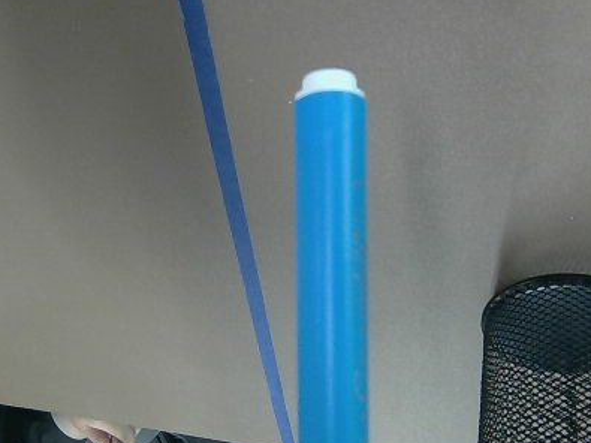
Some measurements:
**How far away from the viewer does the spot at (506, 313) sit?**
35.2 cm

**How far away from the viewer does the spot at (117, 71) sit?**
30.8 cm

**How far away from the viewer does the spot at (455, 412) sit?**
44.7 cm

**How far away from the viewer does the spot at (578, 66) sit?**
26.2 cm

**How far away from the viewer does the spot at (62, 12) sit?**
29.3 cm

**How far away from the viewer does the spot at (99, 413) sit?**
57.1 cm

**I'd like the distance from the camera to the spot at (42, 27).**
30.0 cm

